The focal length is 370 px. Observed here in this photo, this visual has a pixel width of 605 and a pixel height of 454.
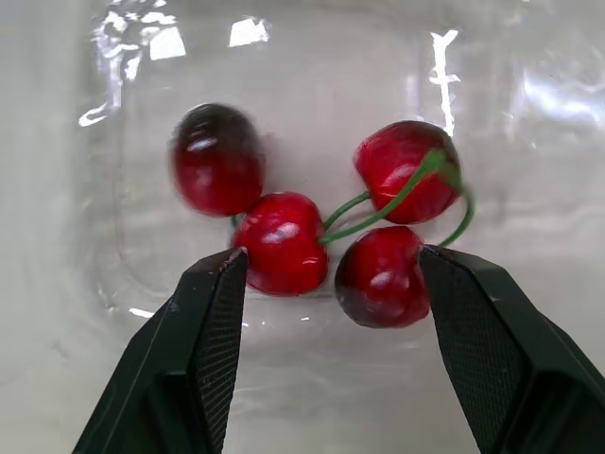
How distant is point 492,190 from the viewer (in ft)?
0.414

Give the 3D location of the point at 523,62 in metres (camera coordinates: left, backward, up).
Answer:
(-0.074, -0.124, 0.056)

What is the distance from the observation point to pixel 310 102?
122 millimetres

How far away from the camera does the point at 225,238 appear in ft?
0.406

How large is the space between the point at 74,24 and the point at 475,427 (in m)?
0.157

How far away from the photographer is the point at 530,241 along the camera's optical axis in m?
0.128

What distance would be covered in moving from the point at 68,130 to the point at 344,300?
0.345 ft

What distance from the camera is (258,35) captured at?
0.396 feet

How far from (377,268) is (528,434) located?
0.175ft

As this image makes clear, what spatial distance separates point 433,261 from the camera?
0.311ft

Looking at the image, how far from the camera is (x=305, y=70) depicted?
0.400 feet

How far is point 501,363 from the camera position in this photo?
0.064 metres

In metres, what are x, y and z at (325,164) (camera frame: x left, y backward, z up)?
(-0.007, -0.122, 0.021)

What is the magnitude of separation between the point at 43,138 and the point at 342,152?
0.098 meters

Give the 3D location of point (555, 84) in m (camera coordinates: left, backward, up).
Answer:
(-0.086, -0.125, 0.049)

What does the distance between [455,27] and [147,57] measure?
0.102 m

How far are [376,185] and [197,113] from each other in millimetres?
55

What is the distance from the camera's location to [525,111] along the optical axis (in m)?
0.125
